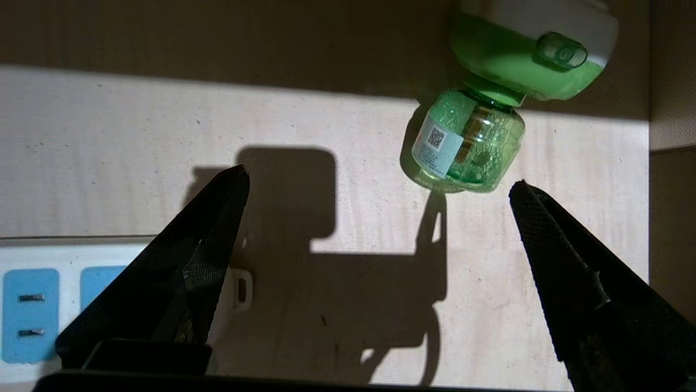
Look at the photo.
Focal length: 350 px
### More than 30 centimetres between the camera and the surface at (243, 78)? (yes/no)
no

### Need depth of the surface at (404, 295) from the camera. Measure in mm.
202 millimetres

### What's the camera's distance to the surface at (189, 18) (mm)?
183 millimetres

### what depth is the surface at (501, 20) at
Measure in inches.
5 inches

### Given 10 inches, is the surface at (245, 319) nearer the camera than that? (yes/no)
yes

